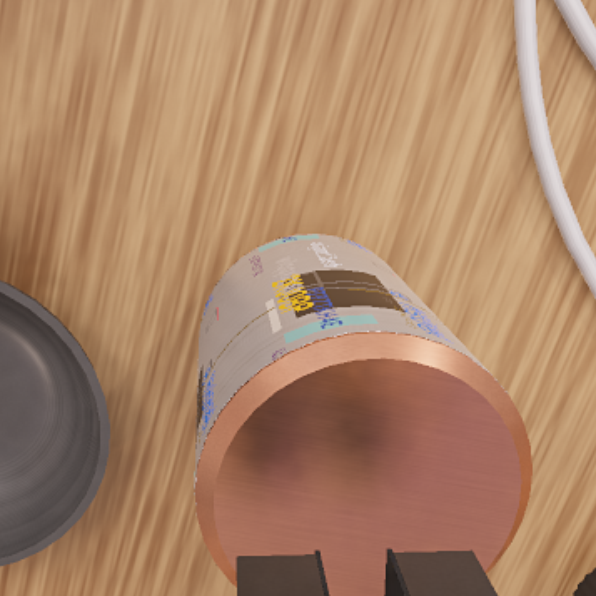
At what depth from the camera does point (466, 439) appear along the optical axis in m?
0.16

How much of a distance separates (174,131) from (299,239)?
0.05m

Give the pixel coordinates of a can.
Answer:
(348, 424)

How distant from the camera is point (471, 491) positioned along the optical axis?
0.16 meters

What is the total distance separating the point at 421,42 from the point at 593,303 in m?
0.11

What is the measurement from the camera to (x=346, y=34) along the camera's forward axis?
24.1 cm

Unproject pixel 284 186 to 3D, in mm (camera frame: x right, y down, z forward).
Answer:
(-5, -36, 251)

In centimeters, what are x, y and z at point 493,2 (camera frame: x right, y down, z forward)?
(5.8, -8.8, 24.3)

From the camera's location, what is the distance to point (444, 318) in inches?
10.62

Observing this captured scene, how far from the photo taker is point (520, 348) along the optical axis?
0.906 ft

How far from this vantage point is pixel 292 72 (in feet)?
0.79

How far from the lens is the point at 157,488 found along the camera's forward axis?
0.28 m

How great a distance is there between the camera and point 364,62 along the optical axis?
0.799ft
